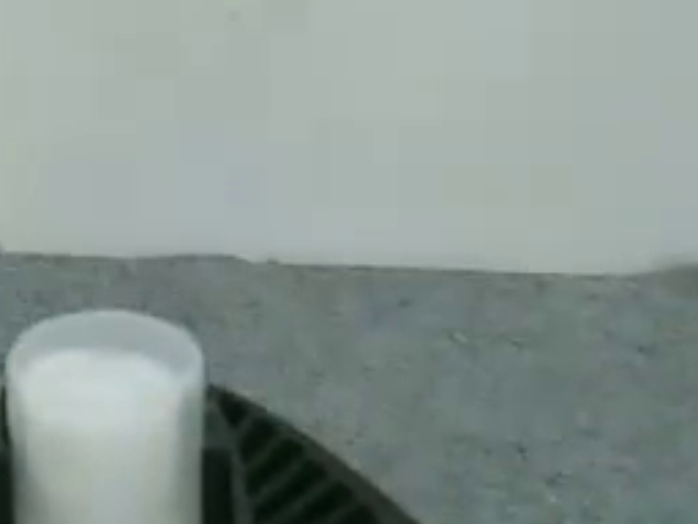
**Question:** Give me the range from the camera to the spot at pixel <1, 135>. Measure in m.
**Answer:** 0.530 m

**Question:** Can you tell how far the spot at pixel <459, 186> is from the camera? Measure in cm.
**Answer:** 69.0 cm

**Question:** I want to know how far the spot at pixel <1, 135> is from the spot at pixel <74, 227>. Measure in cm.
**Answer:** 6.6 cm

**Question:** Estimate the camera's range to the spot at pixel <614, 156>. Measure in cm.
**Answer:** 73.8 cm

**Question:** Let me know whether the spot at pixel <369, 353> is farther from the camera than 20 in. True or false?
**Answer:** true

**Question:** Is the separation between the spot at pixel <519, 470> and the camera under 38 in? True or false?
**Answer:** true

